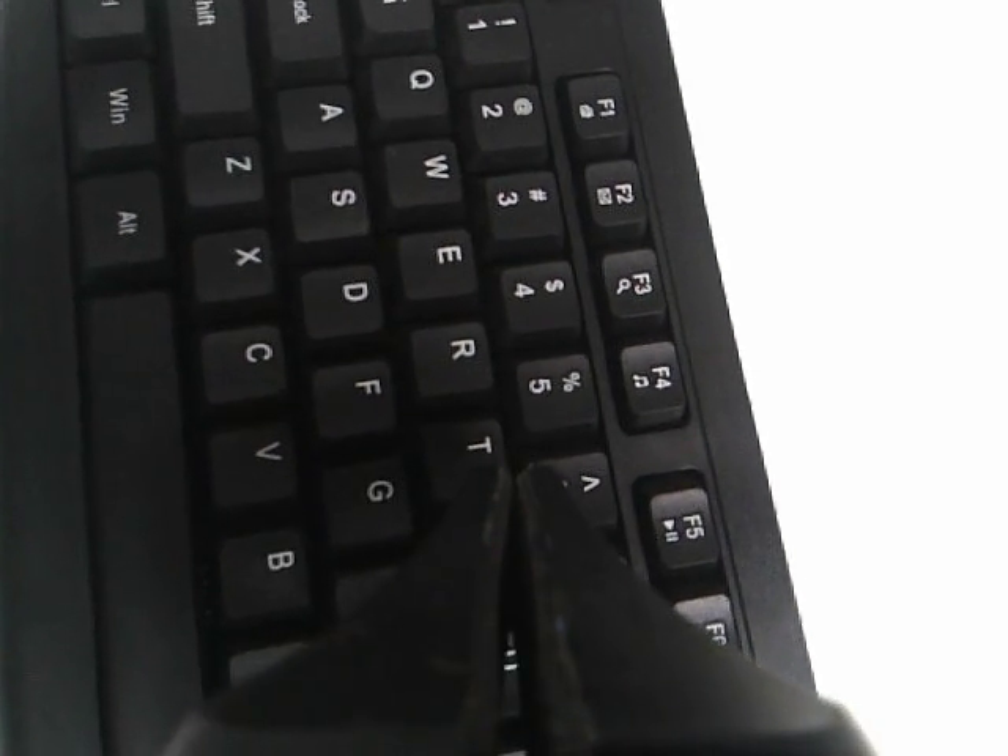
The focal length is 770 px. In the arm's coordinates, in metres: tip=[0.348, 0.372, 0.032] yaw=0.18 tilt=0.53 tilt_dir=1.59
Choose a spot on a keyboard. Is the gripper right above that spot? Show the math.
Keyboard: at (340, 255)
Where the gripper would land: (497, 550)
Gap right in the picture ≈ -0.032 m
Gap up in the picture ≈ 0.056 m
Picture right, in the arm's axes = (cos(yaw), sin(yaw)) = (cos(0.18), sin(0.18)) = (0.984, 0.179)
Picture up, in the arm's axes = (-sin(yaw), cos(yaw)) = (-0.179, 0.984)
Move = gap right × picture right + gap up × picture up = -0.032 × (0.984, 0.179) + 0.056 × (-0.179, 0.984) = (-0.042, 0.049) m
Goal = tip + move = (0.348, 0.372) + (-0.042, 0.049) = (0.306, 0.421) m
Distance to move = √((-0.042)² + 0.049²) = 0.065 m
Lined up (within 0.02 m)? 0.065 ≥ 0.02, so no
